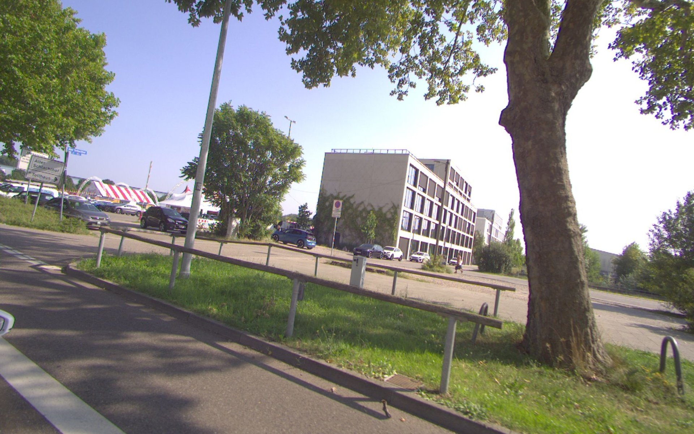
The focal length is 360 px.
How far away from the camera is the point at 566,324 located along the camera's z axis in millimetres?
4803

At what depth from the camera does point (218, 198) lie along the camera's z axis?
28.0 meters

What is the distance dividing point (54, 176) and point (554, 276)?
1915 centimetres

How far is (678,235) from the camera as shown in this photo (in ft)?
69.4

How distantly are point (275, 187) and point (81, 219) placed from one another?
12033 millimetres

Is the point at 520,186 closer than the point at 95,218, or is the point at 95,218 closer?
the point at 520,186

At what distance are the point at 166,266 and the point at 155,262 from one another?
32.1 inches

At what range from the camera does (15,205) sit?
16.8 metres

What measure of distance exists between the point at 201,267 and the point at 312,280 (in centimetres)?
264

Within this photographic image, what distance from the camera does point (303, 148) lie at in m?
26.6

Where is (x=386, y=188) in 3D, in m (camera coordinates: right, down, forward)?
(5.57, -5.25, 51.71)

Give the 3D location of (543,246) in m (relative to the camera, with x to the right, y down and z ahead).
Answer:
(2.76, 0.27, 5.05)

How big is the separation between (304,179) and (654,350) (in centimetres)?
2245

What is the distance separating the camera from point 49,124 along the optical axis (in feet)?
59.0

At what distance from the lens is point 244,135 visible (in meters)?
23.9

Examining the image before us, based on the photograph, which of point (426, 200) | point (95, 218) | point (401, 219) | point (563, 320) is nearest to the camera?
point (563, 320)

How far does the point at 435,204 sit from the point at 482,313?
183 feet

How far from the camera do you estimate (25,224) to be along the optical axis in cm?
1467

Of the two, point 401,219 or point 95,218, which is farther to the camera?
point 401,219

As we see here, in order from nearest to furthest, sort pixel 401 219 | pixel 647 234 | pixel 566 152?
pixel 566 152 < pixel 647 234 < pixel 401 219

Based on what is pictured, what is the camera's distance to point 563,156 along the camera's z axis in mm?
5209

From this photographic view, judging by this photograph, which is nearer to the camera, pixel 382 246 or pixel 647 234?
pixel 647 234

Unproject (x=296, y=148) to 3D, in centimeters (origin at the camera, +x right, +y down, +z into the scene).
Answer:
(-385, -555, 2633)
